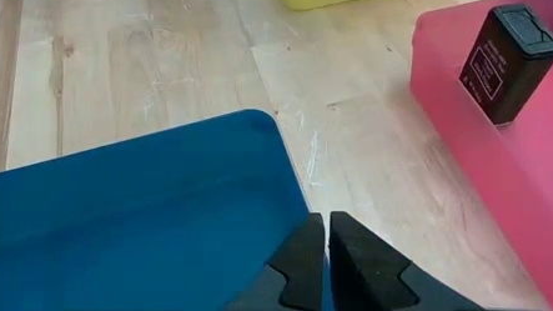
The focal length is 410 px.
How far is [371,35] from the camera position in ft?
1.383

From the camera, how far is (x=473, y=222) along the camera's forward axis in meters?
0.300

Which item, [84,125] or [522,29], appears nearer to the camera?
[522,29]

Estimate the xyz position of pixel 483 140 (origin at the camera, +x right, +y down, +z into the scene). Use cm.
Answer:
(14.7, -1.1, 28.3)

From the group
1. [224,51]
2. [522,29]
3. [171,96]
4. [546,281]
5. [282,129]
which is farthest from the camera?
[224,51]

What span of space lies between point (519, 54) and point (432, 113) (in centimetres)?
8.1

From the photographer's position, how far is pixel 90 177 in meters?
0.286

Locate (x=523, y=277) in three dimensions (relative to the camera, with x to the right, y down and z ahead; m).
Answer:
(0.172, 0.085, 0.275)

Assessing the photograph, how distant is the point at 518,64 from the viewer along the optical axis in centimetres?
29.2

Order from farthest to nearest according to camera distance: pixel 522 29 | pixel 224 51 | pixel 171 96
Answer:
pixel 224 51, pixel 171 96, pixel 522 29

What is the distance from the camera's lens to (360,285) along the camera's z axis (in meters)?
0.072

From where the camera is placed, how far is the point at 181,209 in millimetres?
318

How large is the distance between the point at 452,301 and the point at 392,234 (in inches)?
9.73

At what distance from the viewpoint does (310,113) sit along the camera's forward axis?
366 mm

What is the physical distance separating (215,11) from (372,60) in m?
0.185

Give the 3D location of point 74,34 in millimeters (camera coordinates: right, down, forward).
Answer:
(-219, -131, 443)

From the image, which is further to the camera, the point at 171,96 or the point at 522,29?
the point at 171,96

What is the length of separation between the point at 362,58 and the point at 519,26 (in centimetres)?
14.4

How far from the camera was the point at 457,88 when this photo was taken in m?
0.299

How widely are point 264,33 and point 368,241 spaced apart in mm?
377

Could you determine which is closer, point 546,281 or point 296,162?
point 546,281

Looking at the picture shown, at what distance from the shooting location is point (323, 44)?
417 millimetres

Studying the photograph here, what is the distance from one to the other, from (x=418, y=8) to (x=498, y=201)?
25.1cm
